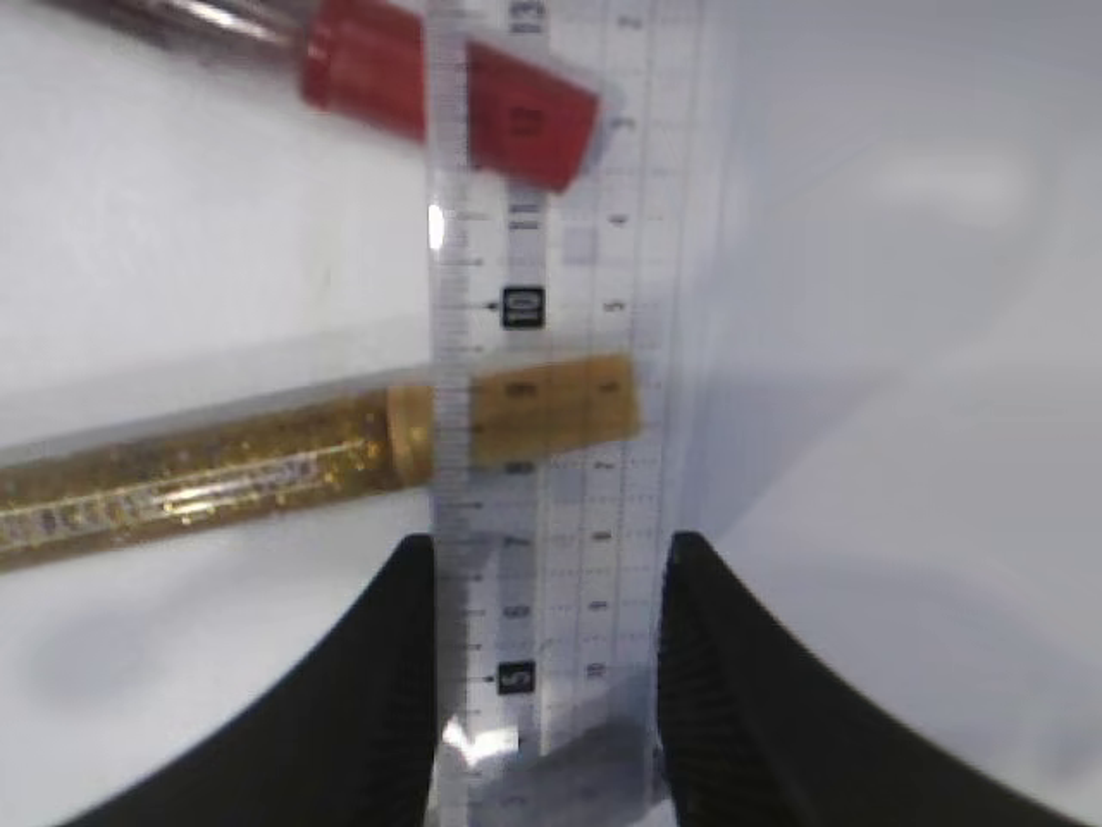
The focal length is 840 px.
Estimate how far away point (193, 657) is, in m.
0.133
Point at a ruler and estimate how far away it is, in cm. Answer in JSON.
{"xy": [548, 550], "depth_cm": 12.1}
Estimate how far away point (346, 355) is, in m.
0.119
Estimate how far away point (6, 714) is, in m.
0.134
